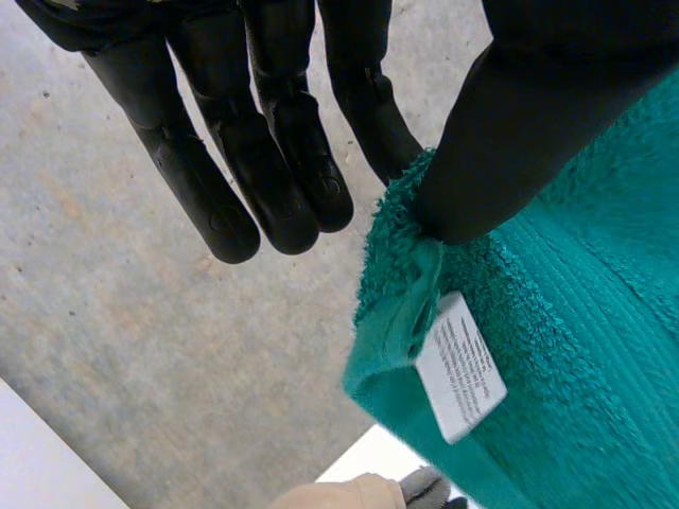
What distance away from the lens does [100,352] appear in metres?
0.627

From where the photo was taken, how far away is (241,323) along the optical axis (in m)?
0.687

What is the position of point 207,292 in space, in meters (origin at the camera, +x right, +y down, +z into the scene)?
(-0.214, 0.055, 0.670)

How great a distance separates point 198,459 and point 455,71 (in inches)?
33.08

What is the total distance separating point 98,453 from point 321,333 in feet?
1.277

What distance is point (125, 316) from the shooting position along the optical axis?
0.636 m

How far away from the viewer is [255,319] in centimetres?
69.3

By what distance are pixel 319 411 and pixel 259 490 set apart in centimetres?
16.5

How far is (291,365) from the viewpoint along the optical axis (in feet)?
2.331

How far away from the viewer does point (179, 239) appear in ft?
2.148

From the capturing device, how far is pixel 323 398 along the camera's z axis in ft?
2.385

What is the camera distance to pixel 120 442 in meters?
0.639

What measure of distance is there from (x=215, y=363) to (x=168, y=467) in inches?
7.10

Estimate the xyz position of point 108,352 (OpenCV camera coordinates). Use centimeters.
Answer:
(-35.3, 14.4, 63.1)

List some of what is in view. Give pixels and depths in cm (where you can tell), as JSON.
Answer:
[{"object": "white label", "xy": [458, 366]}, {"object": "grey floor", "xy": [128, 319], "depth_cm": 63.8}]
